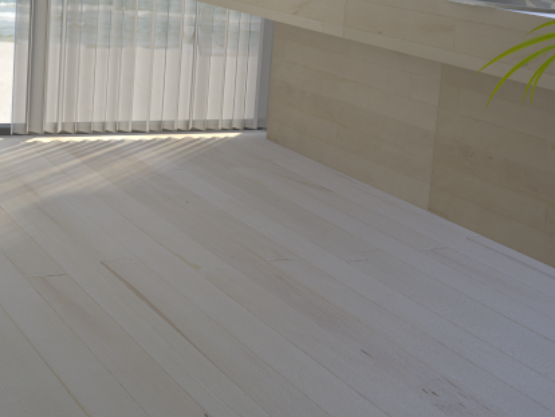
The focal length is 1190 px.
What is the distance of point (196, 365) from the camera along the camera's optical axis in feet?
8.69

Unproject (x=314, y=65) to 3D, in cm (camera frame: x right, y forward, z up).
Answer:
(15, 478, 58)

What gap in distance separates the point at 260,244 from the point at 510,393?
1122 millimetres

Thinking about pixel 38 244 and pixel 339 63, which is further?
pixel 339 63

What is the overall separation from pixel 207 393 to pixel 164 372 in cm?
13

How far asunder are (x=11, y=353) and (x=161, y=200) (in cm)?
145

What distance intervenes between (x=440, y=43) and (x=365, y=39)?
0.39 meters

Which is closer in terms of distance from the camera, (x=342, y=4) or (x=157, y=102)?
(x=342, y=4)

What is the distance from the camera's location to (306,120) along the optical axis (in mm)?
4868

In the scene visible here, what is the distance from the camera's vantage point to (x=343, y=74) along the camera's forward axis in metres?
4.59

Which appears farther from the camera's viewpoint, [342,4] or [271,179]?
[271,179]

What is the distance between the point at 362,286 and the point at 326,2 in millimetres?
1080

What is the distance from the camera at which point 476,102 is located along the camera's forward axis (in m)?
3.89

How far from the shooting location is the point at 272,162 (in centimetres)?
472

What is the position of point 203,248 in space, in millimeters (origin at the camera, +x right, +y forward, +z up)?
(-220, 3509, -117)

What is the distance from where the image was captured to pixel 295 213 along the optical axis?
3.99 meters

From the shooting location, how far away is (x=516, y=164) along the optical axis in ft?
12.3

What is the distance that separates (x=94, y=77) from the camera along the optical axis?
479 cm

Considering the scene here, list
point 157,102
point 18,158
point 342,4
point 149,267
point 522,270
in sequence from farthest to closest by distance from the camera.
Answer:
1. point 157,102
2. point 18,158
3. point 342,4
4. point 522,270
5. point 149,267

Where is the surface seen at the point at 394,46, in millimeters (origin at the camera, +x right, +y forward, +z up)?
(351, 3573, 487)

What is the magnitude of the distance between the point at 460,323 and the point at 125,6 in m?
2.36

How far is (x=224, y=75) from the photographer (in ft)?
16.6

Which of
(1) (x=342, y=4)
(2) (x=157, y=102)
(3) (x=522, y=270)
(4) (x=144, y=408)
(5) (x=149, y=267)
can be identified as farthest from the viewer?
(2) (x=157, y=102)
